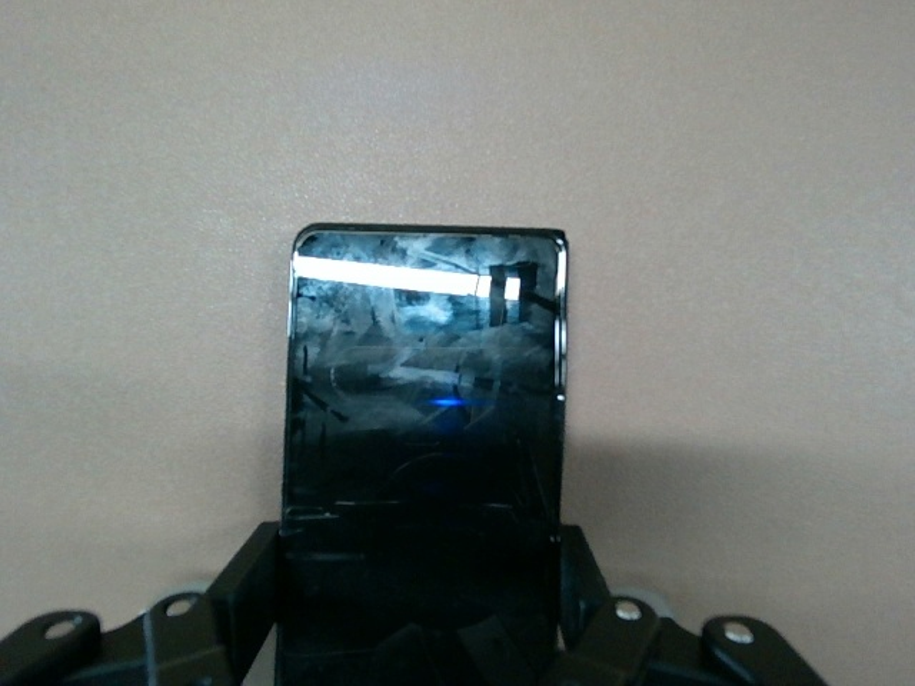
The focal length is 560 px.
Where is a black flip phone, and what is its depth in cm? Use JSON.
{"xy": [426, 386], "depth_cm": 13.8}
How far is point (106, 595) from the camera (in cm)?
15.1
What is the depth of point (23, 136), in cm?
15.4
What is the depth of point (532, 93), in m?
0.15
